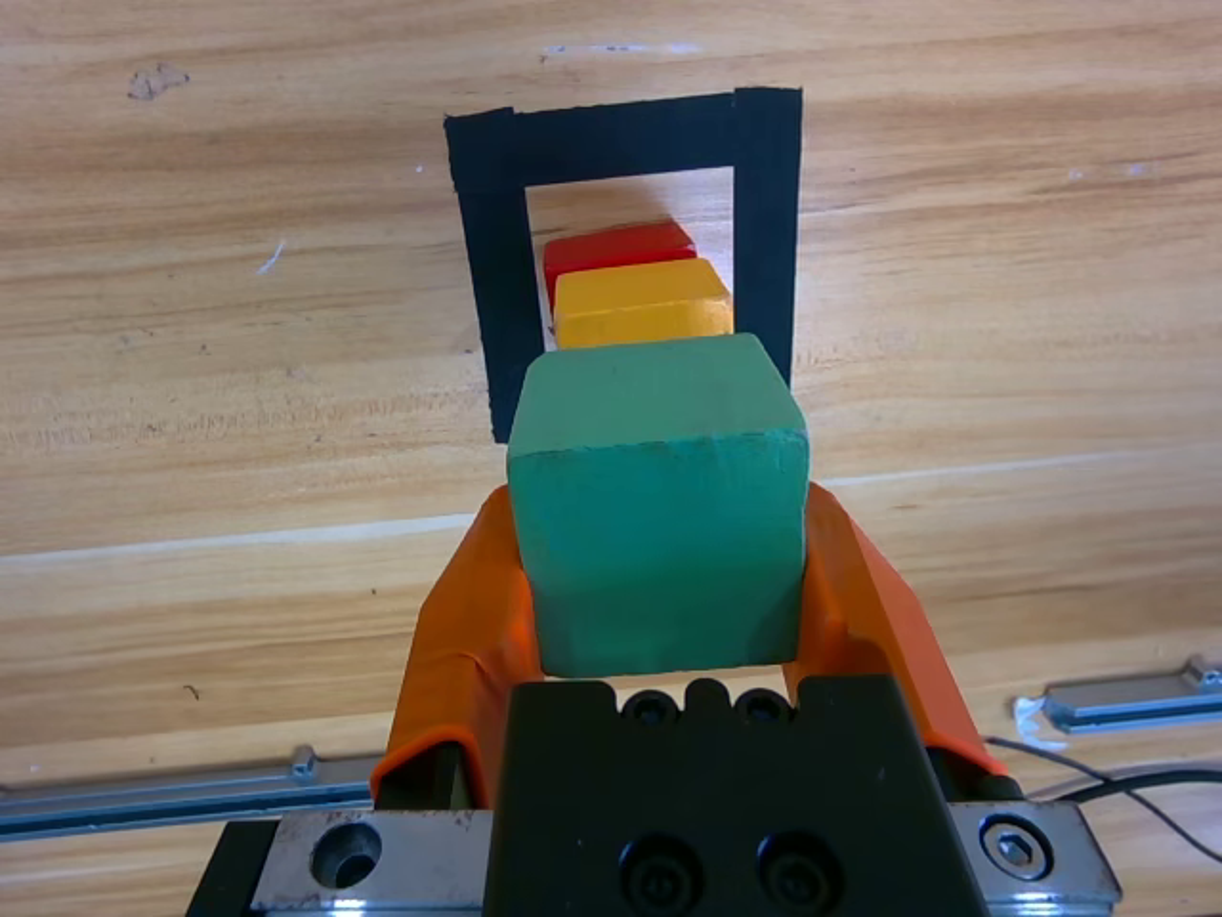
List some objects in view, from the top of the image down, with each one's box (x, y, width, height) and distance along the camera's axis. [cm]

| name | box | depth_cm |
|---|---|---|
| black tape square | [445, 88, 357, 355] | 21.7 |
| red block | [542, 220, 155, 91] | 22.1 |
| yellow block | [554, 258, 179, 92] | 15.9 |
| metal rail | [1043, 655, 179, 79] | 32.3 |
| metal rail | [0, 745, 378, 97] | 31.3 |

